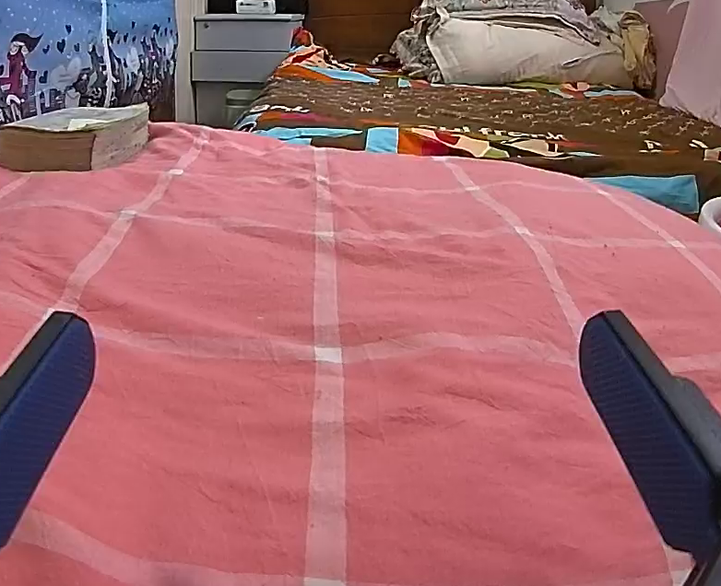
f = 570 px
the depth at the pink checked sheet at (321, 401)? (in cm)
17.7

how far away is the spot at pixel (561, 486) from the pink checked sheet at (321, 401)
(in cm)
7.7

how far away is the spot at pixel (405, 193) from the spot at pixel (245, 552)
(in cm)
27.8

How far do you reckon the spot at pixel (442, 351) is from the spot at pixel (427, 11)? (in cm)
213.7

